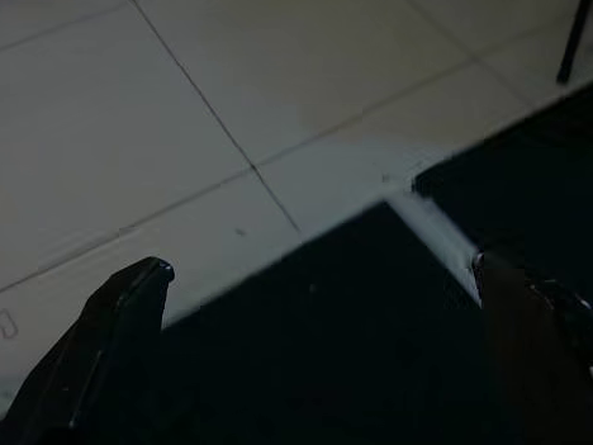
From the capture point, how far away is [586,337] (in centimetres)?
7.8

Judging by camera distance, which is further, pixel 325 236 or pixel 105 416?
pixel 325 236

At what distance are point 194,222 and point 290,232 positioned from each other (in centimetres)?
16.8

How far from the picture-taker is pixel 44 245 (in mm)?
860

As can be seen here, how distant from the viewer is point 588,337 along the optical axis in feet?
0.257

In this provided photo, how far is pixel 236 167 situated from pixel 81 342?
2.905 ft

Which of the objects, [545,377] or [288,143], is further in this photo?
[288,143]

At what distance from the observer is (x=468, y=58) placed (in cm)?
111.5

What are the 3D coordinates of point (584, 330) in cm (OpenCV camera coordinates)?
(4.4, 1.7, 8.0)

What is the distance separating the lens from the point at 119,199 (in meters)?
0.906

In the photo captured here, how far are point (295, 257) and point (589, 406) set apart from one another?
791 mm

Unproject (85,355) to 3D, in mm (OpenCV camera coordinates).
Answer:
(-31, 20, 75)

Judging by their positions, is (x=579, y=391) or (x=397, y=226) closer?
(x=579, y=391)

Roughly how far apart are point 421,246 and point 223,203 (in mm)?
349

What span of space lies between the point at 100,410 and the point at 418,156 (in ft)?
3.105

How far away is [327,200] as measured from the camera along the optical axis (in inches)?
36.20

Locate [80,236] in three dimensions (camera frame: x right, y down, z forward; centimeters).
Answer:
(-36.9, 2.4, 87.0)

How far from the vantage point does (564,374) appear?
77 millimetres

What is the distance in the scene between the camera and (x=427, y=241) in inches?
34.50

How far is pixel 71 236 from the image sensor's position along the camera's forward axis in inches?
34.21
